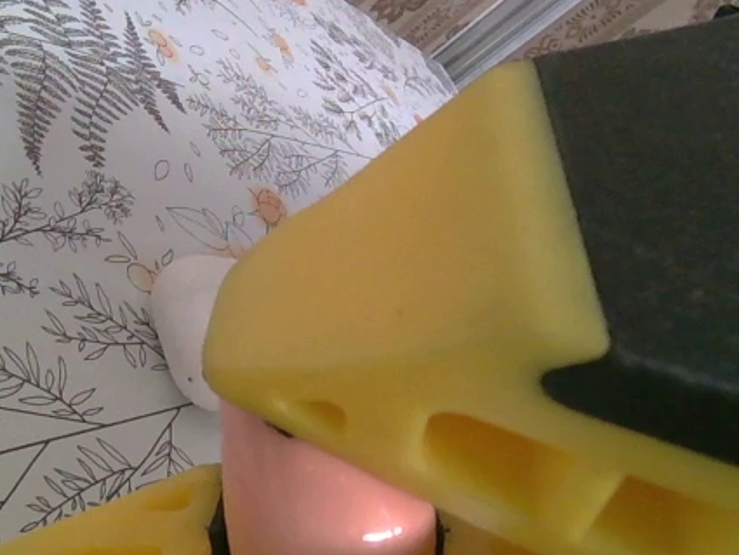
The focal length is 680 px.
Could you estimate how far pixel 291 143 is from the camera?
1.035 ft

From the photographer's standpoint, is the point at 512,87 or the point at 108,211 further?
the point at 108,211

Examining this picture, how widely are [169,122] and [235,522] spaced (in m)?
0.204

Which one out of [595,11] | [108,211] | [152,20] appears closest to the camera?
[108,211]

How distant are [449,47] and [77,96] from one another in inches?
23.73

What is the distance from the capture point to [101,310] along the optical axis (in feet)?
0.562

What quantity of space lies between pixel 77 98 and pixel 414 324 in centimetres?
19.5

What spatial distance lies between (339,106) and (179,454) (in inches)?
10.66

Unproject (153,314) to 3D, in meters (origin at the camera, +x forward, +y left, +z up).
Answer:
(0.179, 0.058, -0.010)

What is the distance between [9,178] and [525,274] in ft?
0.537

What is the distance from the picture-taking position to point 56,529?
6.6 cm

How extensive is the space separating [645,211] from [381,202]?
0.070 ft

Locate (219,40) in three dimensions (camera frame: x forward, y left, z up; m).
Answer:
(0.312, 0.071, 0.112)

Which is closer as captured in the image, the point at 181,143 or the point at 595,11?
the point at 181,143

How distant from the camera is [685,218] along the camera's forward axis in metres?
0.045

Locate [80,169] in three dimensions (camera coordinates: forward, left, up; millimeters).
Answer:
(191, 85, 32)

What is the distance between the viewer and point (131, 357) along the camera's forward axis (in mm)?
171

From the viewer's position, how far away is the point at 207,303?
177mm

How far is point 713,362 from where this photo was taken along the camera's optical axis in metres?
0.037

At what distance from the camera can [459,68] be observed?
2.478 feet

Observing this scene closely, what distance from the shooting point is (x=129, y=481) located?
0.499 ft

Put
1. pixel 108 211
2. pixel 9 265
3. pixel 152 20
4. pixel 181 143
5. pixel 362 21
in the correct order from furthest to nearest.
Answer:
pixel 362 21 → pixel 152 20 → pixel 181 143 → pixel 108 211 → pixel 9 265
